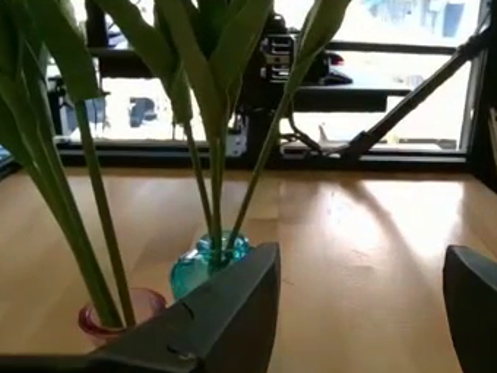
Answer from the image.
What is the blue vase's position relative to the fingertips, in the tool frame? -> About 9.8 centimetres to the left, 11.3 centimetres down and 18.8 centimetres forward.
